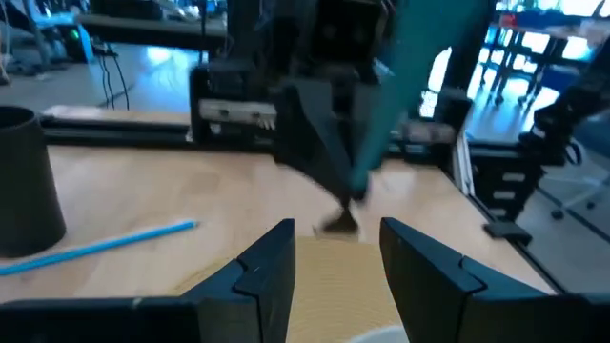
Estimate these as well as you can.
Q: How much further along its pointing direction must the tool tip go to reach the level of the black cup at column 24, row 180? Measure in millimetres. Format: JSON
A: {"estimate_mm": 154}
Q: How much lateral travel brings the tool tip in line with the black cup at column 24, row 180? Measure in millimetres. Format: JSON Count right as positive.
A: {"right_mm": -261}
